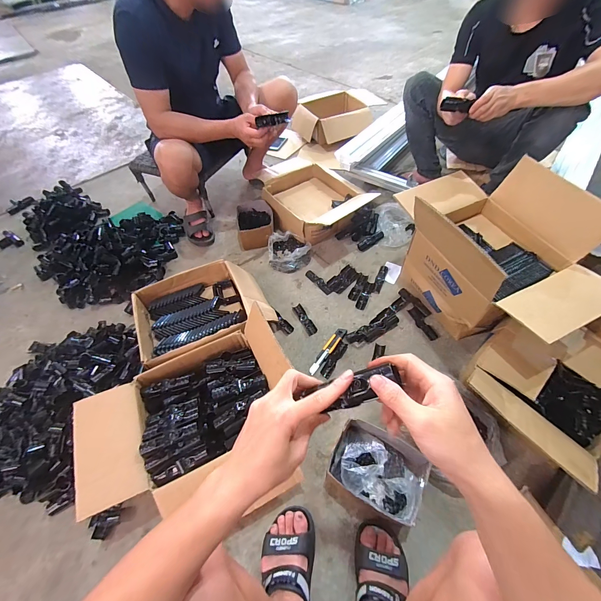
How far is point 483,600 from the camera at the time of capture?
30.2 cm

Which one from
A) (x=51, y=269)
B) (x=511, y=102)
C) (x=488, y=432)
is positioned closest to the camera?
(x=488, y=432)

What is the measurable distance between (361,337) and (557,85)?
0.869 m

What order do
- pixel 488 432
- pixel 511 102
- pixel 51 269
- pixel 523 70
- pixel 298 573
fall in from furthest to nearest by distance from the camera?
1. pixel 51 269
2. pixel 523 70
3. pixel 511 102
4. pixel 488 432
5. pixel 298 573

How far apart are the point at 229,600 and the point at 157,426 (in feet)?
1.562

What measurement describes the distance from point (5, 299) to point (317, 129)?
1.638m

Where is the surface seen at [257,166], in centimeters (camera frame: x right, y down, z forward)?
(-20.7, -64.3, 142.4)

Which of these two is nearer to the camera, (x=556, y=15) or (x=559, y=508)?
(x=559, y=508)

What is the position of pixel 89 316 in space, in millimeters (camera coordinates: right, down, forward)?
(-782, 59, 1098)

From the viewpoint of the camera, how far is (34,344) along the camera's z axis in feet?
3.202

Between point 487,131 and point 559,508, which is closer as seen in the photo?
point 559,508

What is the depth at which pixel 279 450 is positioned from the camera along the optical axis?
1.013 ft

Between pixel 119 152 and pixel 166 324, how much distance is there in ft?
4.913

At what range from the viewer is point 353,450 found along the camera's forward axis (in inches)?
26.87

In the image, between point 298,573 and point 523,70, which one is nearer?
point 298,573

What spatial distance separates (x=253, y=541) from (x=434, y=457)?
616 mm

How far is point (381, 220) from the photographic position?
1227mm

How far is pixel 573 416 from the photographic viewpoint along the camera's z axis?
0.670 m

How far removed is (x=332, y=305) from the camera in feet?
3.445

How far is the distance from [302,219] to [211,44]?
672mm

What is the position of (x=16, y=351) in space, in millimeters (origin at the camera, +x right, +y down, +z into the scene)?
(-938, 168, 979)

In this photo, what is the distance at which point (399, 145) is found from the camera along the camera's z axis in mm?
1367

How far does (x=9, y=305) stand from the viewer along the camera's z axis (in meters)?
1.121
